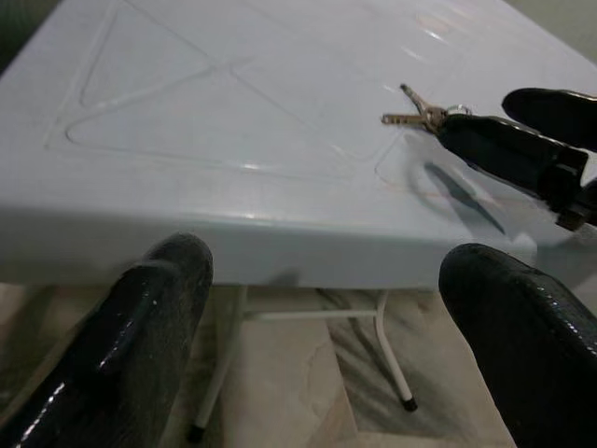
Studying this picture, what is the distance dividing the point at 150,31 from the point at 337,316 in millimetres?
848

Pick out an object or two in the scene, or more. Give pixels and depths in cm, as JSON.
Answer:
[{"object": "keys", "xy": [420, 114], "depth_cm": 26.3}]

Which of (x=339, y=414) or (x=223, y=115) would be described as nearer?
(x=223, y=115)

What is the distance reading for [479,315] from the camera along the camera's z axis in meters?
0.085

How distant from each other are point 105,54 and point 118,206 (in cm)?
11.5

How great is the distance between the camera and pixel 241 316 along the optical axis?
2.552ft

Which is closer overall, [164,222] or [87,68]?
[164,222]

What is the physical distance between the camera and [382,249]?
176 mm

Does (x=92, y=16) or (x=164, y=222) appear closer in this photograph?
(x=164, y=222)

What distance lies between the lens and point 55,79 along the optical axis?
0.563 feet

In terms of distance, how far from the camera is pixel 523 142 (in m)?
0.196

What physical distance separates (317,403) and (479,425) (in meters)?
0.406

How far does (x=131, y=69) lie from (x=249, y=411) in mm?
774

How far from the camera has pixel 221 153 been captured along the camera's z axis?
6.68 inches

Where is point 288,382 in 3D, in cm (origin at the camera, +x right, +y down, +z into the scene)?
(-3.5, 35.3, 85.5)

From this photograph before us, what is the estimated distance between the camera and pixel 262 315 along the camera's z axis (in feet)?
2.880

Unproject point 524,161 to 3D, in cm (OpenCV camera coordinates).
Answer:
(11.6, -3.4, 19.9)

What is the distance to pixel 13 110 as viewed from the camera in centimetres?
14.9
